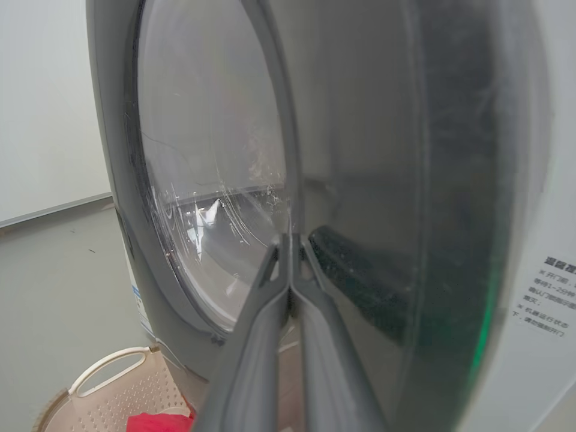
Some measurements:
1. What distance is there between point <8, 71> and point <34, 146>?
[A] 4 in
[B] 1 in
[C] 2 in
[D] 9 in
[D] 9 in
2. Depth estimate for point <8, 71>, please.
[A] 28 in
[B] 14 in
[C] 58 in
[A] 28 in
3. Give me the depth of point <49, 374>.
[A] 19 in
[B] 30 in
[A] 19 in
4. I want to know how far point <93, 131> is from the camera.
[A] 38 in
[B] 66 in
[A] 38 in
5. Is point <34, 146> in excess of 20 in from the lens?
[A] Yes
[B] No
[A] Yes
6. What distance is point <98, 216> from the camera at?
[A] 278 in
[B] 73 in
[C] 142 in
[D] 37 in
[D] 37 in
7. Is distance camera to point <98, 161> smaller than 19 in?
[A] Yes
[B] No
[B] No
